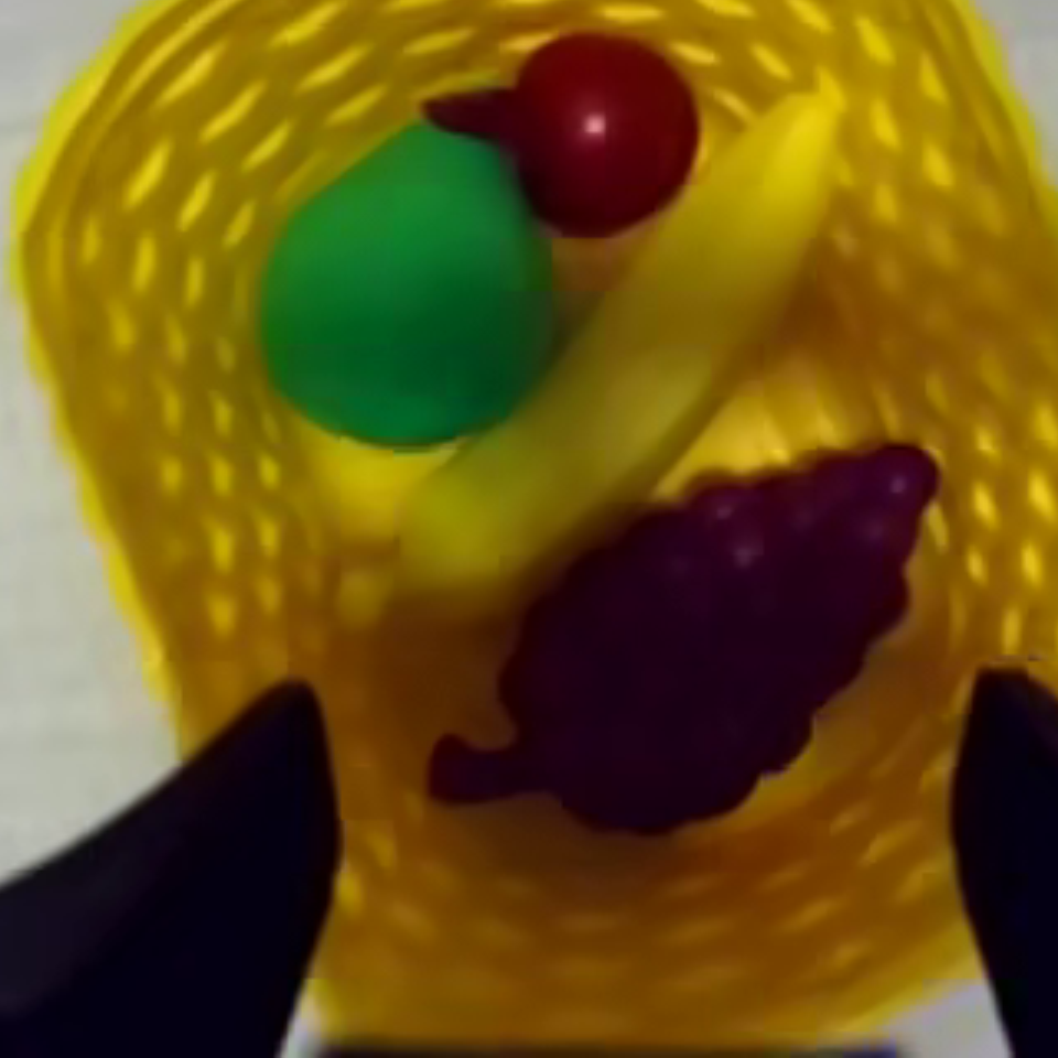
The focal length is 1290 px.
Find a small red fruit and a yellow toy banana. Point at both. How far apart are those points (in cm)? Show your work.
Small red fruit: pixel (606, 127), depth ≈ 27.8 cm
Yellow toy banana: pixel (623, 378), depth ≈ 28.3 cm
Difference across the image ≈ 5.6 cm
Depth difference = 28.3 - 27.8 = 0.5 cm
Straight-line distance = √(difference across the image² + depth difference²) = √(5.6² + 0.5²) = 5.6 cm
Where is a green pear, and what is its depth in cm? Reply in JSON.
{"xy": [408, 282], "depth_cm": 25.6}
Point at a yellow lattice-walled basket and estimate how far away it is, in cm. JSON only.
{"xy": [1053, 312], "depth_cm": 24.1}
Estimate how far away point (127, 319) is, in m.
0.223
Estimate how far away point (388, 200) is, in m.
0.263
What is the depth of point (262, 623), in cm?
23.8
